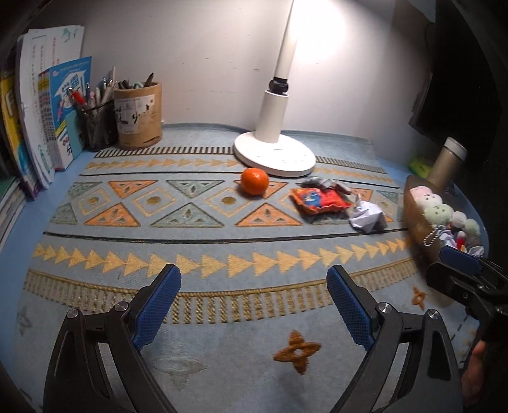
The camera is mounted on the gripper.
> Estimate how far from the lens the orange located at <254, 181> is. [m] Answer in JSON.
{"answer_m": 0.253}
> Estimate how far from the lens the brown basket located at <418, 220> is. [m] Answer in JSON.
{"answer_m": 0.207}
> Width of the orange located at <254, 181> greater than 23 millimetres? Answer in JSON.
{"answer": true}
